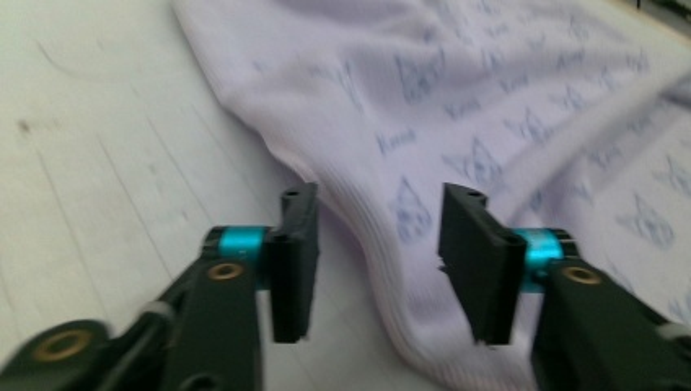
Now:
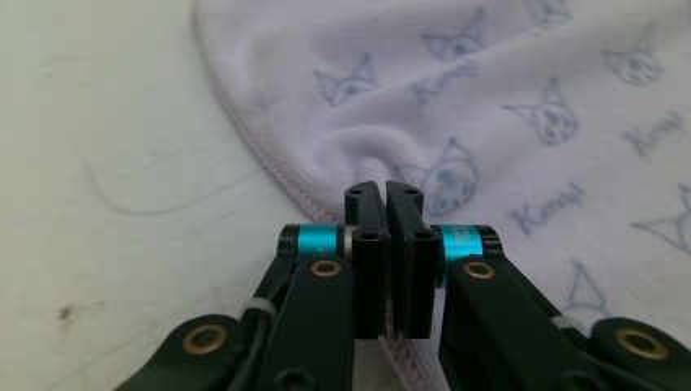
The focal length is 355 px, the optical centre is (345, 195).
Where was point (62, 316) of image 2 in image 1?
[20, 129]
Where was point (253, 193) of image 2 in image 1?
[182, 76]
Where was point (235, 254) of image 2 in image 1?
[166, 107]
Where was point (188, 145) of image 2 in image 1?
[130, 44]
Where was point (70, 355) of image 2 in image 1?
[29, 150]
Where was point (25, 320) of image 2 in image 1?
out of view
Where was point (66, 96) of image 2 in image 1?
out of view
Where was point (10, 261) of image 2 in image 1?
out of view
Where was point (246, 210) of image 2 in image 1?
[176, 85]
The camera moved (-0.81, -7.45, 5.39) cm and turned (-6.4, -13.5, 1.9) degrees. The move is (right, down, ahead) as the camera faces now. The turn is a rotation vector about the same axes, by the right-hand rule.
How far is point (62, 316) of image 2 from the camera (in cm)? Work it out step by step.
Match in image 1: (20, 129)
Lens distortion: small
Corrected for the turn = (20, 129) rotated by (6.4, 13.5, -1.9) degrees = (141, 109)
Shift in y = 109 - 316 = -207 px
Pixels from centre = 109 - 195 = -86 px
Depth = (focal length × move down - pixels from centre × move ahead) / shift = (355 × (-7.45) - (-86) × 5.39) / (-207) = (-2644.75 - (-463.54)) / (-207) = -2181.21 / (-207) = 10.5 cm
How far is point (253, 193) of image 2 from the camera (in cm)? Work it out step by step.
Match in image 1: (182, 76)
Lens distortion: small
Corrected for the turn = (182, 76) rotated by (6.4, 13.5, -1.9) degrees = (266, 45)
Shift in y = 45 - 193 = -148 px
Pixels from centre = 45 - 195 = -150 px
Depth = (focal length × move down - pixels from centre × move ahead) / shift = (355 × (-7.45) - (-150) × 5.39) / (-148) = (-2644.75 - (-808.5)) / (-148) = -1836.25 / (-148) = 12.4 cm
